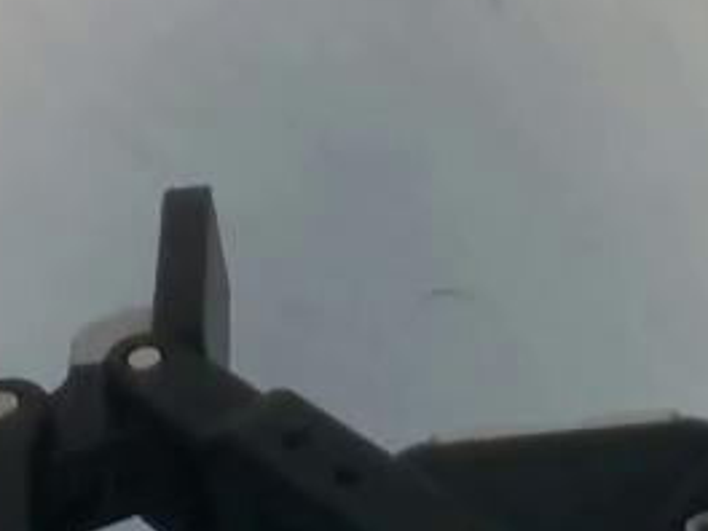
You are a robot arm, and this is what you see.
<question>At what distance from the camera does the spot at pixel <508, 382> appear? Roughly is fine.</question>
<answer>Roughly 48 centimeters</answer>
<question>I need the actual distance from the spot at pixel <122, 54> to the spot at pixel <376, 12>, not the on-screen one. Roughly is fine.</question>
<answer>Roughly 6 centimeters</answer>
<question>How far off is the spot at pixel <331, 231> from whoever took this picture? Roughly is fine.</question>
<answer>Roughly 44 centimeters</answer>
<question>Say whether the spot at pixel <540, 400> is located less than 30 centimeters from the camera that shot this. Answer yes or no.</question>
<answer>No</answer>
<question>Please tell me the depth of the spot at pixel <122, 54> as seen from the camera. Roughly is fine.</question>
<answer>Roughly 41 centimeters</answer>
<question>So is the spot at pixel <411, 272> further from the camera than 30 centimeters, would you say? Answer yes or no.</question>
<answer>Yes</answer>
